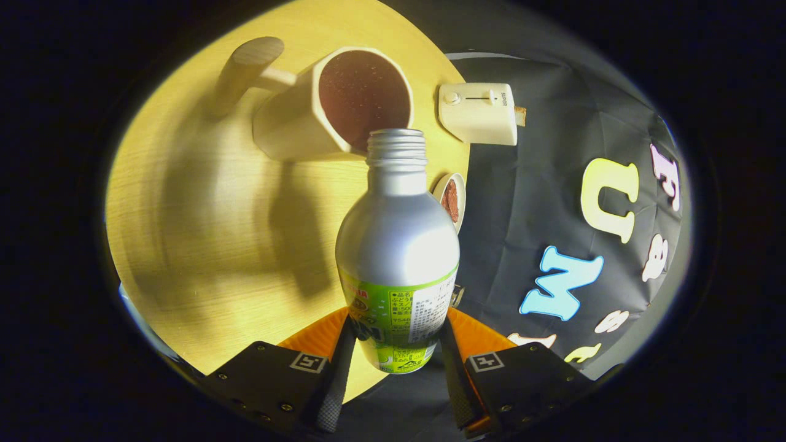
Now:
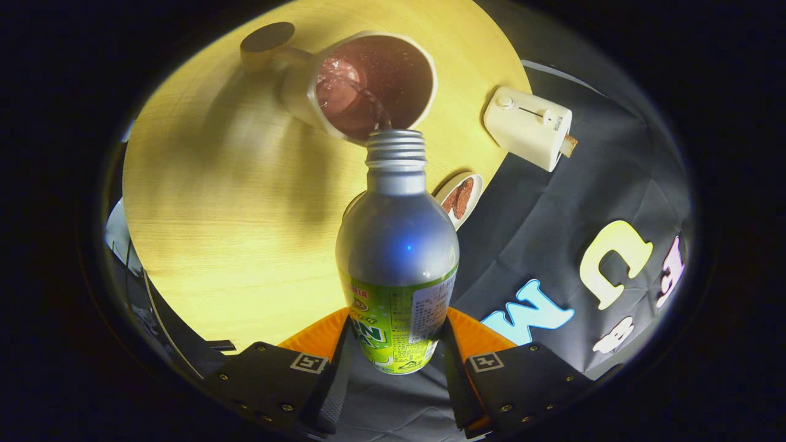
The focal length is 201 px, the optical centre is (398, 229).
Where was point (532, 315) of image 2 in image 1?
[565, 279]
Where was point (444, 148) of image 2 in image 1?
hidden
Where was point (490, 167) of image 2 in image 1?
[462, 164]
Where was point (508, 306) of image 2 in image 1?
[538, 281]
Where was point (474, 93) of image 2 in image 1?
[422, 98]
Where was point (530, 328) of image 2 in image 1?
[570, 291]
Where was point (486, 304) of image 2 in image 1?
[517, 287]
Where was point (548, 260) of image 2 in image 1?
[552, 224]
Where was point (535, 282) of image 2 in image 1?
[552, 248]
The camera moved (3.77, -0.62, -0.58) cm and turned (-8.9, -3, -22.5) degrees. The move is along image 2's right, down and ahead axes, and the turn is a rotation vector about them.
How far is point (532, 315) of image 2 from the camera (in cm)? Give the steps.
Same point in image 1: (565, 279)
Lens distortion: too large to triangulate
Estimated depth: about 54.9 cm
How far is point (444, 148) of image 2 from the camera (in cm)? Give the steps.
Same point in image 1: hidden, so can't triangulate
Estimated depth: about 33.7 cm
